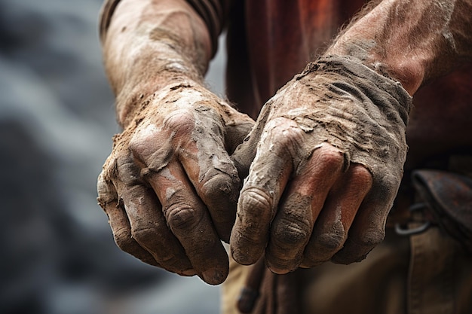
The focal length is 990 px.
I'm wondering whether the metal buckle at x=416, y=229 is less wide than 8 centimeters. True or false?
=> true
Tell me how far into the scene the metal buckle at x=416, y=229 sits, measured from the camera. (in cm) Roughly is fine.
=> 87 centimeters
